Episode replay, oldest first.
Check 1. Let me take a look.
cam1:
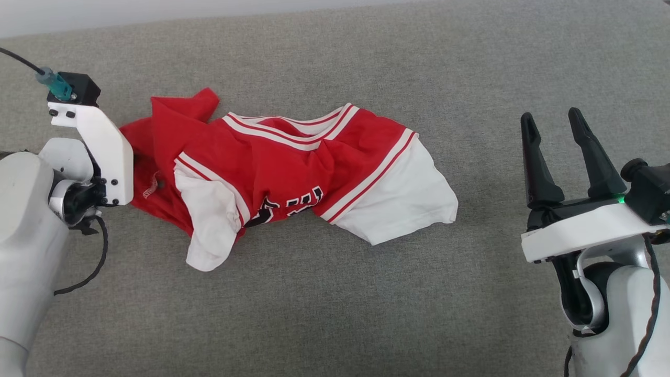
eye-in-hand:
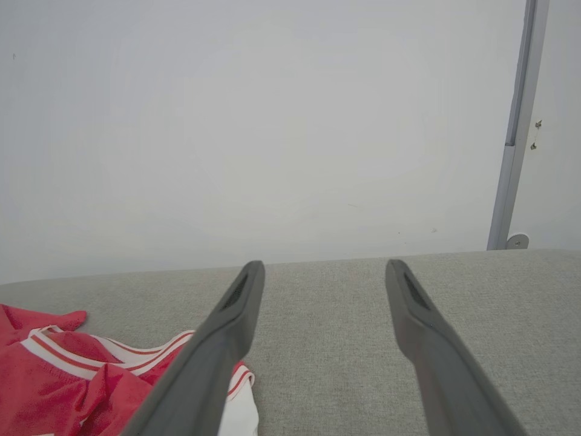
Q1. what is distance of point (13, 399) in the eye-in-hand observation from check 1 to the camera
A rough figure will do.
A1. 226 mm.

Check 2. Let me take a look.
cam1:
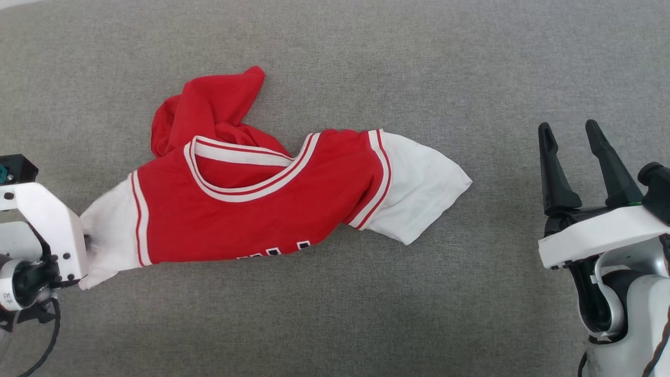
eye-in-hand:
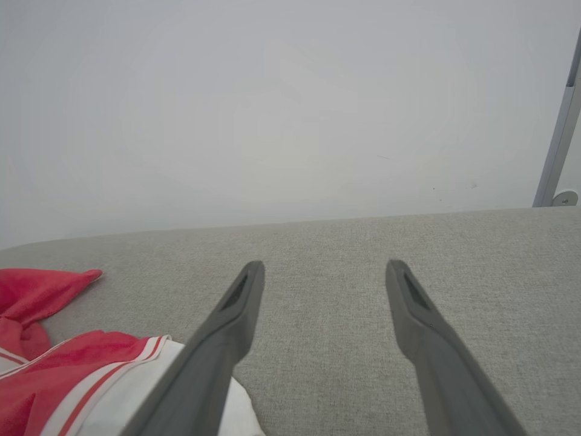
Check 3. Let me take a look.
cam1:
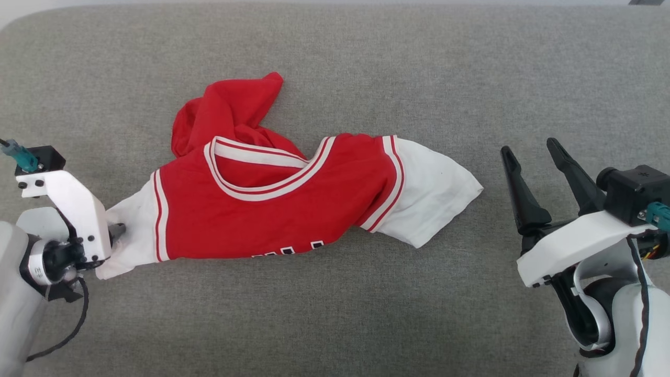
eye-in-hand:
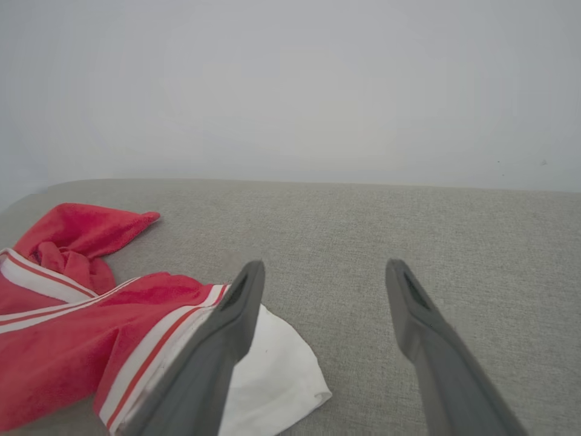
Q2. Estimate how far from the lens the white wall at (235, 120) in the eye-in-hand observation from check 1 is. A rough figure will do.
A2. 502 mm.

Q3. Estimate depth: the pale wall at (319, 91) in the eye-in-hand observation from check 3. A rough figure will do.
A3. 458 mm.

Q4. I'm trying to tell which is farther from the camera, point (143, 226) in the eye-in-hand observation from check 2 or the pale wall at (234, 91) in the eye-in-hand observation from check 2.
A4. Point (143, 226) in the eye-in-hand observation from check 2.

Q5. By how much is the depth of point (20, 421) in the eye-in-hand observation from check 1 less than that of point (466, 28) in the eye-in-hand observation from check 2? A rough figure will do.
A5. 148 mm.

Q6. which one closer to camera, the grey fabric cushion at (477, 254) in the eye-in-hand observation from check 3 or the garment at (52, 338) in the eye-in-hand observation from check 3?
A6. The garment.

